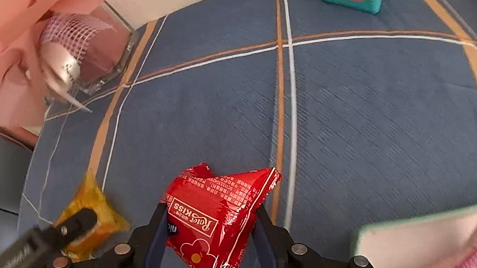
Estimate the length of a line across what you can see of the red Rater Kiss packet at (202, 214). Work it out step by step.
True size ≈ 4.7 cm
Opposite edges: (163, 196), (249, 236)
Size in the image = √((249 − 163)² + (236 − 196)²) = 95 px
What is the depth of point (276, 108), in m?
0.152
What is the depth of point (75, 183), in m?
0.262
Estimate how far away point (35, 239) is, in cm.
9.8
